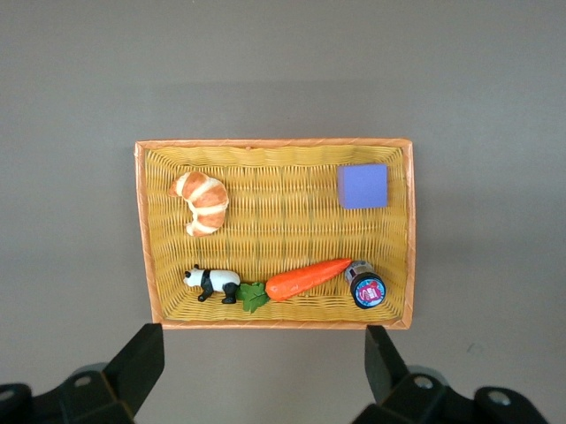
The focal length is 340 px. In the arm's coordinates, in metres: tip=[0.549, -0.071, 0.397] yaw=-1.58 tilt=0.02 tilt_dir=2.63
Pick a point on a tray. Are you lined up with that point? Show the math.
Tray: pixel (273, 143)
Going straight down, the gripper lands at: (282, 227)
Error right in the image ≈ -0.009 m
Error up in the image ≈ 0.129 m
Image right, in the arm's axes = (cos(yaw), sin(yaw)) = (cos(-1.58), sin(-1.58)) = (-0.009, -1.000)
Image up, in the arm's axes = (-sin(yaw), cos(yaw)) = (1.000, -0.009)
Move = error right × image right + error up × image up = -0.009 × (-0.009, -1.000) + 0.129 × (1.000, -0.009) = (0.129, 0.008) m
Goal = tip + move = (0.549, -0.071) + (0.129, 0.008) = (0.678, -0.063) m
Distance to move = √(0.129² + 0.008²) = 0.129 m
Lined up (within 0.02 m)? 0.129 ≥ 0.02, so no
